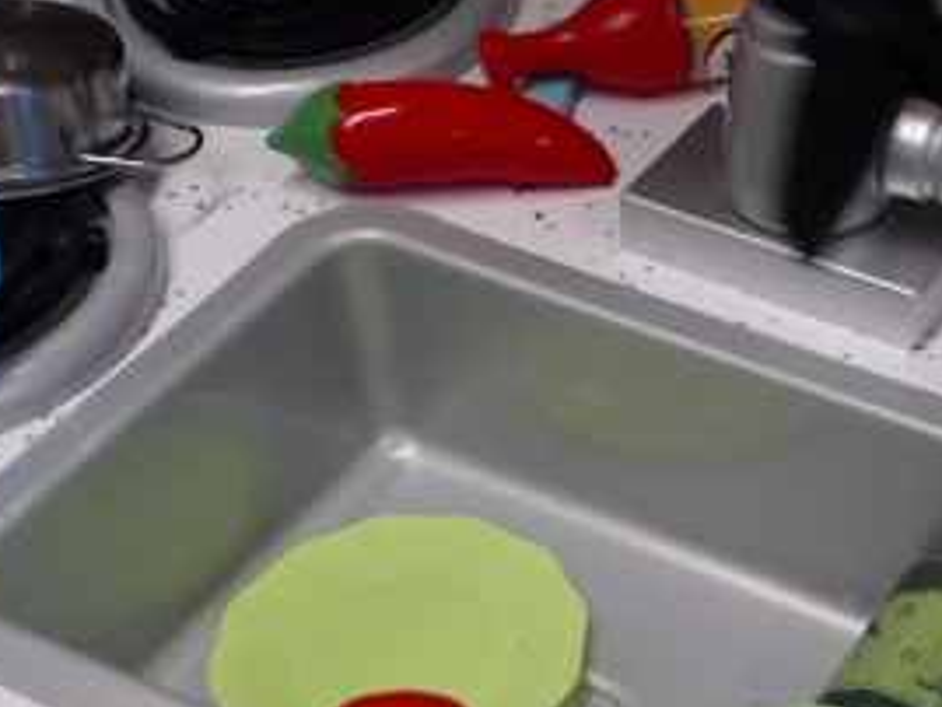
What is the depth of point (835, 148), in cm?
35.5
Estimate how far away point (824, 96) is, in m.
0.348
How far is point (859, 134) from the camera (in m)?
0.351
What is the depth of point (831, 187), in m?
0.361
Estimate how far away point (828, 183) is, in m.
0.361
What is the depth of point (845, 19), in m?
0.337
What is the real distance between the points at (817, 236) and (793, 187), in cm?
1.1
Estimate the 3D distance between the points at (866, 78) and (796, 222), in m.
0.035
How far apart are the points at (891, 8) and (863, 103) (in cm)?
1.6
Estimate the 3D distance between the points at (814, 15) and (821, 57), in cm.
1.0
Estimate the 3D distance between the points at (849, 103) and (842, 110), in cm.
0.2
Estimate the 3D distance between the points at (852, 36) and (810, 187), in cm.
3.2
